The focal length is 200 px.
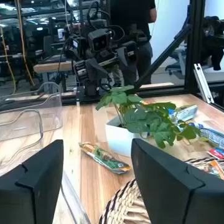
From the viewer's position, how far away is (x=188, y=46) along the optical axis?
0.75 m

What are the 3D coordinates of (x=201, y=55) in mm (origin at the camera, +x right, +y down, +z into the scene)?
(311, -202, 769)

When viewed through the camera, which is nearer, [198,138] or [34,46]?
[198,138]

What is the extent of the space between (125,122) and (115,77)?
27.0 centimetres

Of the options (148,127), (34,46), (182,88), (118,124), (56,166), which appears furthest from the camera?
(34,46)

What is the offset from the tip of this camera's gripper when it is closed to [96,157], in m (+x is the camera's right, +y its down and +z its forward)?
(-0.027, 0.073, 0.304)

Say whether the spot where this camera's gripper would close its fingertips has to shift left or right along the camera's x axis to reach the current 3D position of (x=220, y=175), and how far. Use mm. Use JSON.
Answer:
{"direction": "right", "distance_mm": 179}

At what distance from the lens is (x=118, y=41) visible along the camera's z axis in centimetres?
58.8

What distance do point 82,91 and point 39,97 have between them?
19.1 cm

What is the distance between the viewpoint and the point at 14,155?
433 millimetres

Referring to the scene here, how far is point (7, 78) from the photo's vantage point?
3.80 meters

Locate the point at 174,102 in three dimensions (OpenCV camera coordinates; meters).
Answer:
(0.212, -0.033, 0.739)

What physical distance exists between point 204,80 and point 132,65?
0.28 metres

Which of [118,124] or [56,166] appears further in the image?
[118,124]

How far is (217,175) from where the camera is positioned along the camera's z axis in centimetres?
35.0

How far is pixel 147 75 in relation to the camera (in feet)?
2.52

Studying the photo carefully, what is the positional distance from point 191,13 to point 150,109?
0.49 m

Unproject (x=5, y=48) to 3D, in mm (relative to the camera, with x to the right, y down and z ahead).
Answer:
(-2063, -1241, 3631)

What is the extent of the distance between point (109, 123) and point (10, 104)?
0.54 m

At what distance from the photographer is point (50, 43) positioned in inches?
101.24

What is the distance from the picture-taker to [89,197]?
321 mm

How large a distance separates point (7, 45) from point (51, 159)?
14.087ft

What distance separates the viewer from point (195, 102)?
2.372 feet

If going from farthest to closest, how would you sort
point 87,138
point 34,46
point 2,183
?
point 34,46, point 87,138, point 2,183

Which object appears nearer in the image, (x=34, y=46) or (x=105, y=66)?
(x=105, y=66)

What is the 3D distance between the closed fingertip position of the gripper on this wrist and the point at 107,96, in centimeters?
30.2

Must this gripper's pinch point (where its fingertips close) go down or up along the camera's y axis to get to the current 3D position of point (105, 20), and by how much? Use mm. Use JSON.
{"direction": "up", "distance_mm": 302}
